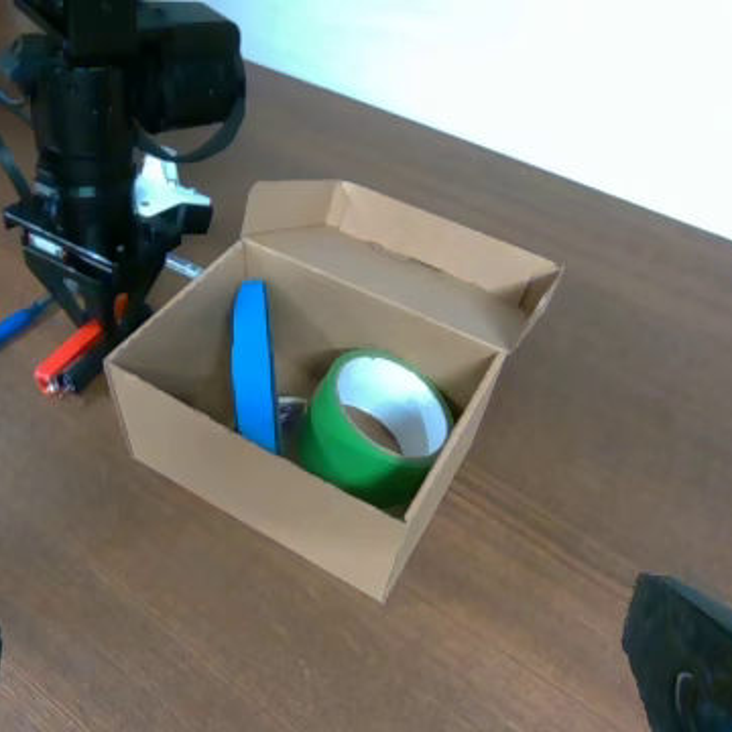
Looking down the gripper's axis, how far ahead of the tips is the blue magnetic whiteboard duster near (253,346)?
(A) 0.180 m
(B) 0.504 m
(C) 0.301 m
(C) 0.301 m
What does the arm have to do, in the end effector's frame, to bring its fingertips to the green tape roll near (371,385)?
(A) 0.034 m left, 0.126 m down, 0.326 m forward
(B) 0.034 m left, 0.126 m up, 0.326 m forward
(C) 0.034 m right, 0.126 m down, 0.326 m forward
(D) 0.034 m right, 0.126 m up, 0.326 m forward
(C) 0.034 m right, 0.126 m down, 0.326 m forward
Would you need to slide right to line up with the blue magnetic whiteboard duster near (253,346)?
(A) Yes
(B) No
(B) No
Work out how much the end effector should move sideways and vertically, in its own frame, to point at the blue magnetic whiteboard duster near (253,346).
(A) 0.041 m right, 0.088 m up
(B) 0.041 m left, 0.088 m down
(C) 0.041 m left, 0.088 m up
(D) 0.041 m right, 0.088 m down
(B) 0.041 m left, 0.088 m down
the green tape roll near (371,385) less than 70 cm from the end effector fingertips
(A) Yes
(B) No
(A) Yes
